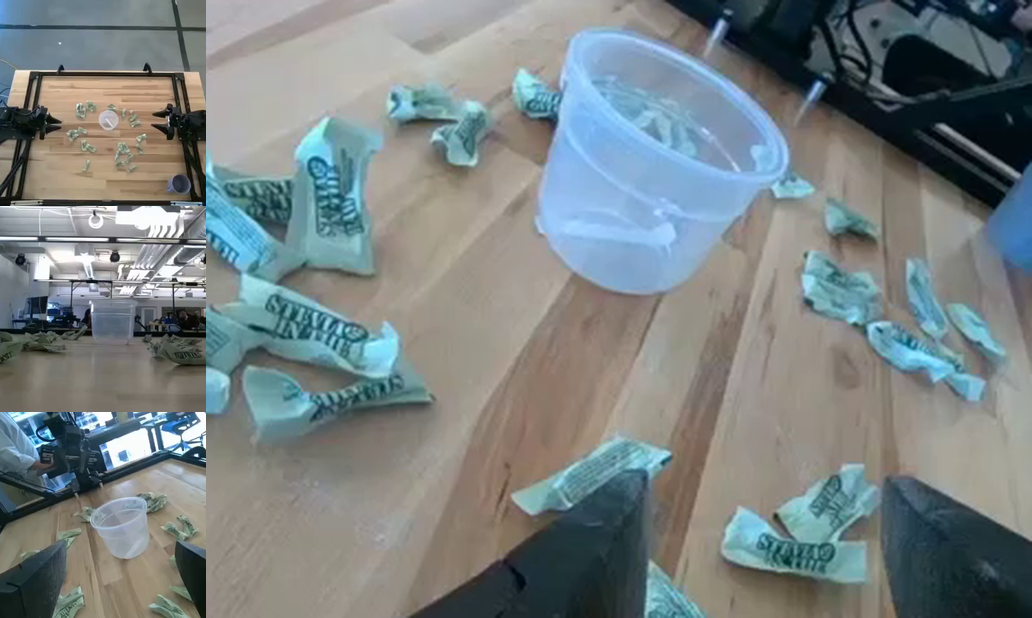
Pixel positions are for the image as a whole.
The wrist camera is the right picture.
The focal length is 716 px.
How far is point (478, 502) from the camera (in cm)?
23.8
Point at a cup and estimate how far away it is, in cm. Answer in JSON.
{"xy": [647, 157], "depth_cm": 27.7}
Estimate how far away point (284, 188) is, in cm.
26.9
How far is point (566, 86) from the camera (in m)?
0.291
